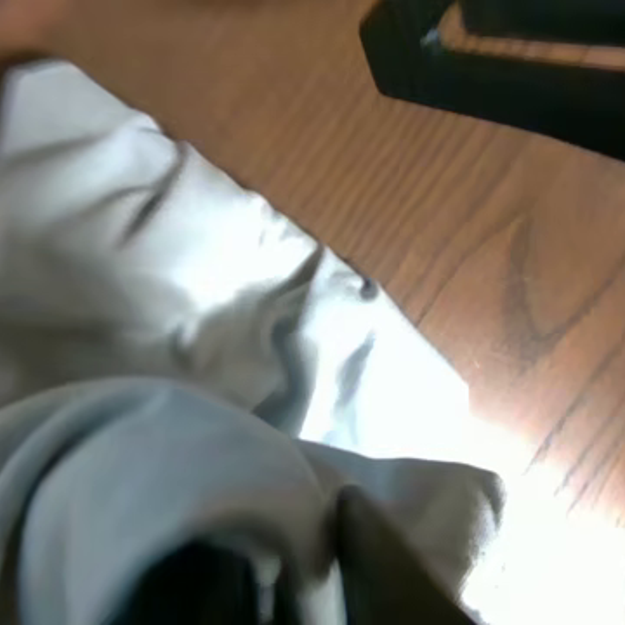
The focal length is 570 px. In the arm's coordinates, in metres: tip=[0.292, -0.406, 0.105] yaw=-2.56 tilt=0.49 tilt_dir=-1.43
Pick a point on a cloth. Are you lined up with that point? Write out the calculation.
Cloth: pixel (202, 355)
Spot straight below the gripper: (221, 400)
Error right in the image ≈ -0.006 m
Error up in the image ≈ 0.016 m
Image right, in the arm's axes = (cos(yaw), sin(yaw)) = (cos(-2.56), sin(-2.56)) = (-0.836, -0.549)
Image up, in the arm's axes = (-sin(yaw), cos(yaw)) = (0.549, -0.836)
Move = error right × image right + error up × image up = -0.006 × (-0.836, -0.549) + 0.016 × (0.549, -0.836) = (0.014, -0.010) m
Goal = tip + move = (0.292, -0.406) + (0.014, -0.010) = (0.306, -0.416) m
Length of the move = √(0.014² + (-0.010)²) = 0.017 m
Lined up (within 0.02 m)? 0.017 < 0.02, so yes
